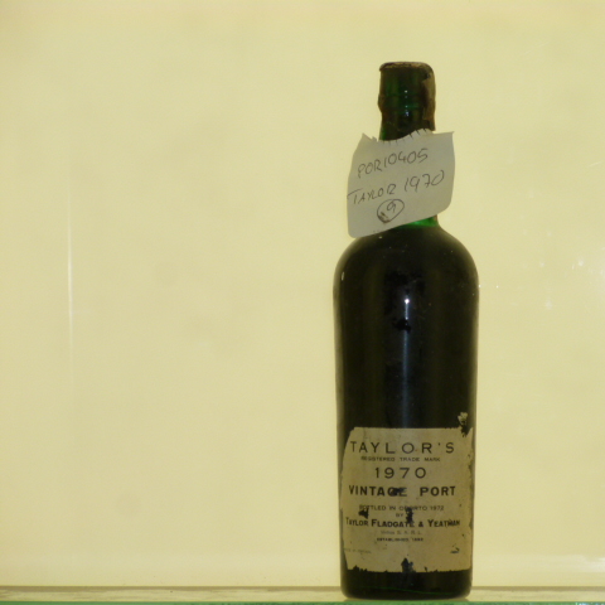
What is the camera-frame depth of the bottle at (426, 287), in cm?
221.5
